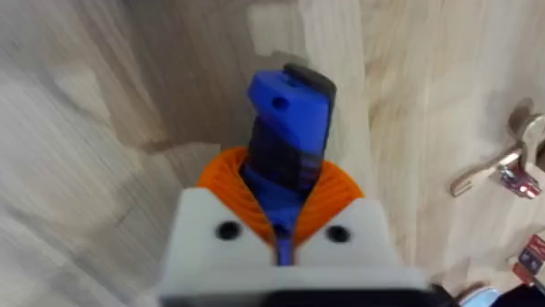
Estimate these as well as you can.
Query: Estimate the distance between the camera and the surface at (348, 15).
Result: Depth: 18.7 centimetres.
Query: how much deeper in the frame is the surface at (457, 101) than the surface at (276, 84)
Result: About 9.7 centimetres further away.
Query: Please tell me the depth of the surface at (118, 221) as seen from the camera.
Result: Around 21.5 centimetres.
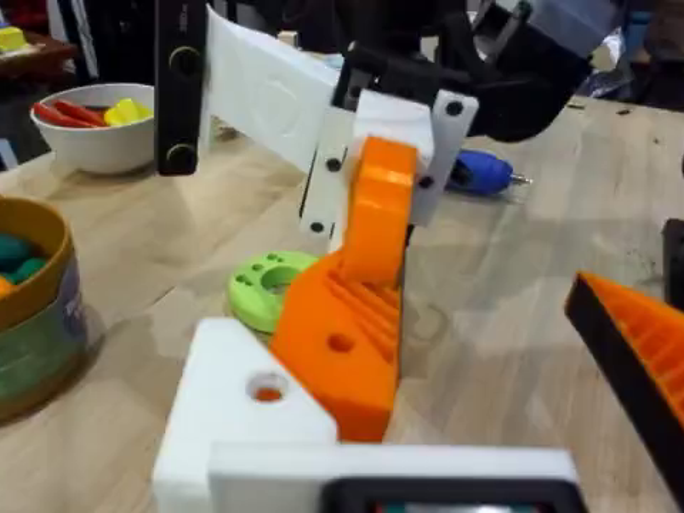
Query: Estimate the distance between the camera and the surface at (416, 486).
Result: Depth: 10.5 centimetres.
Query: how much deeper in the frame is the surface at (486, 331) than the surface at (590, 492)
Result: About 10.8 centimetres further away.
Query: Please tell me the depth of the surface at (500, 106) as seen from the camera.
Result: Around 32.0 centimetres.
